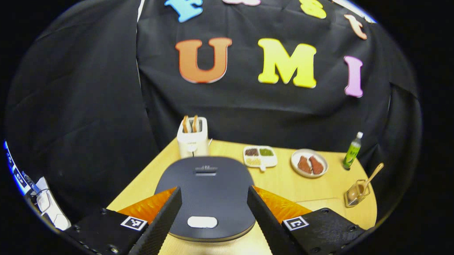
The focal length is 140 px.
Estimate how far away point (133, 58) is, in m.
0.606
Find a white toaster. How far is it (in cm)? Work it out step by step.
Position in the image: (193, 141)
Edge pixels: (176, 139), (207, 135)
Size in pixels = sqrt((207 - 176)**2 + (139 - 135)**2) = 31 px
Real size ~ 10.9 cm
Distance = focal length * real size / size in pixels = 140 * 10.9 / 31 = 49.2 cm
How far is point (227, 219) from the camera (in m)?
0.176
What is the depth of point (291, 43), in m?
0.510
